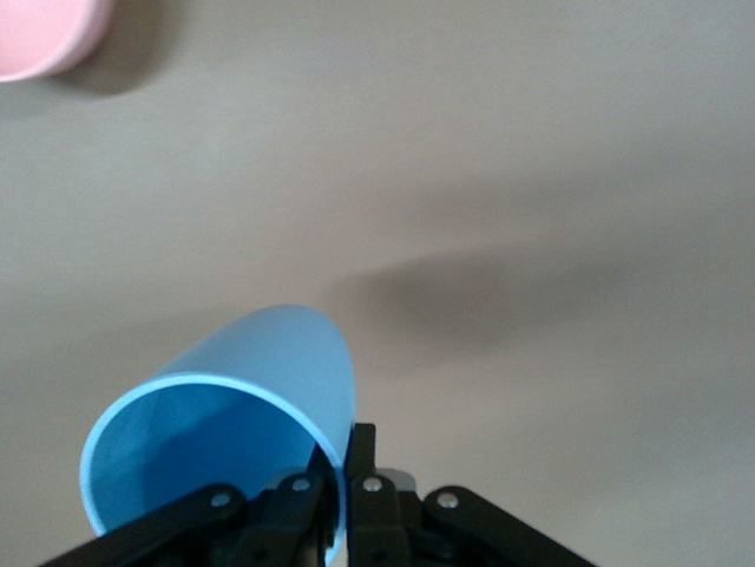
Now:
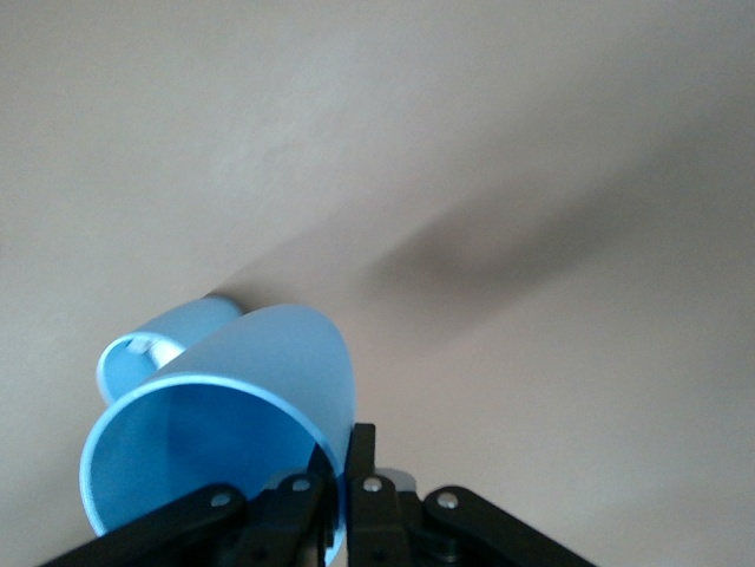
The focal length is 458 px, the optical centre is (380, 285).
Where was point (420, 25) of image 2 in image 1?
[28, 218]
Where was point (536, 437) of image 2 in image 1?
out of view
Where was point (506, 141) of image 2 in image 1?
[94, 339]
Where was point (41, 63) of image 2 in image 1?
out of view
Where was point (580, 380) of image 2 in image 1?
hidden
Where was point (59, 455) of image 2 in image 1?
out of view
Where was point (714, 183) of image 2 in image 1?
hidden
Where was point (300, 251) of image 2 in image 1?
out of view
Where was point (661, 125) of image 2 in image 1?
hidden
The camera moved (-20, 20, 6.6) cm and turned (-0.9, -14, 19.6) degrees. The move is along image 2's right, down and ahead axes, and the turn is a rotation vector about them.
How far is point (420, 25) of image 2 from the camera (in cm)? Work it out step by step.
Match in image 1: (28, 218)
Lens distortion: small
Corrected for the turn = (28, 218) rotated by (0.9, 14, -19.6) degrees = (176, 309)
Parallax in y = 309 - 25 = 284 px
Pixels from centre = 309 - 285 = 24 px
Depth = (focal length × move down - pixels from centre × move ahead) / parallax = (458 × 20 - 24 × 6.6) / 284 = (9160 - 158.4) / 284 = 9001.6 / 284 = 31.7 cm
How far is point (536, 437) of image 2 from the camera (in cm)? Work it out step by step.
Match in image 1: out of view, so can't triangulate
Estimated depth ≈ 41.3 cm
